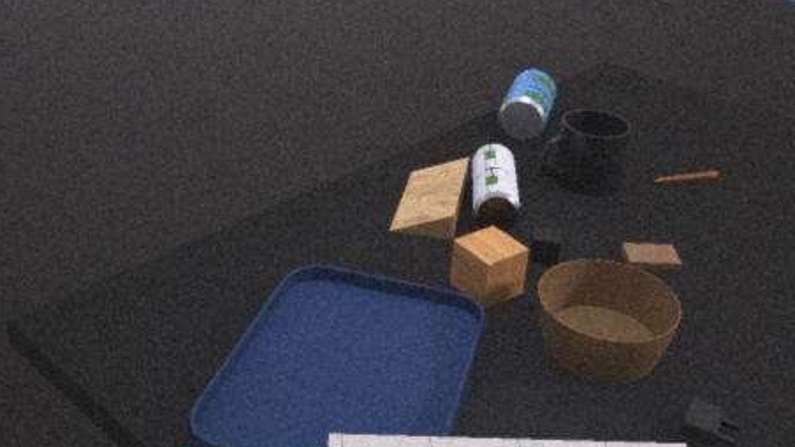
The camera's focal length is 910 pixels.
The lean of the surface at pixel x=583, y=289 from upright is 13 deg.
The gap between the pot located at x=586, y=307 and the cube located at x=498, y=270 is 1.5 inches.
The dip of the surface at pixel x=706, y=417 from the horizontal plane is 1 deg.
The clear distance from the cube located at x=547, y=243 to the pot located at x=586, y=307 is 2.9 inches.
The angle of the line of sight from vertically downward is 59 deg.
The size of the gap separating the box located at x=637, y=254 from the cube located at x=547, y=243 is 2.9 inches.
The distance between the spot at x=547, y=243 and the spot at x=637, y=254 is 4.2 inches.
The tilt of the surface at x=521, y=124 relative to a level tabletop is 90 deg.
